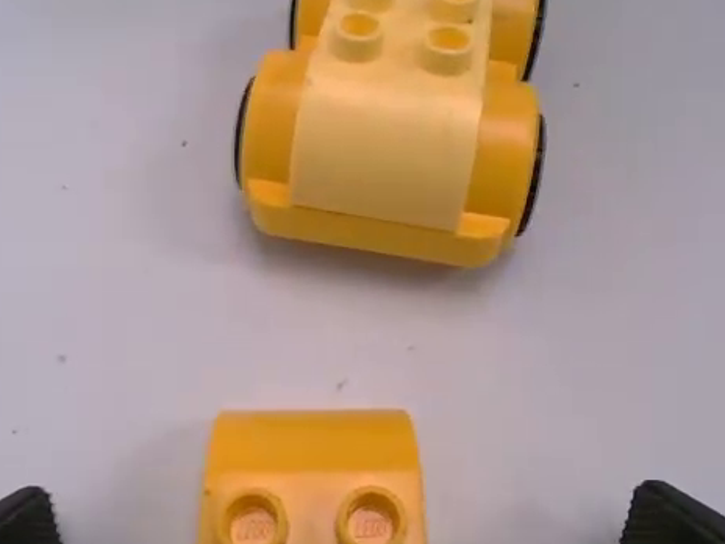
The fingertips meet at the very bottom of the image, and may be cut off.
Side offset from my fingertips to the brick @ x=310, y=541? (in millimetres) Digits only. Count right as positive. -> -5
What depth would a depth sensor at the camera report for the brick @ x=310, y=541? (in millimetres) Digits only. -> 84
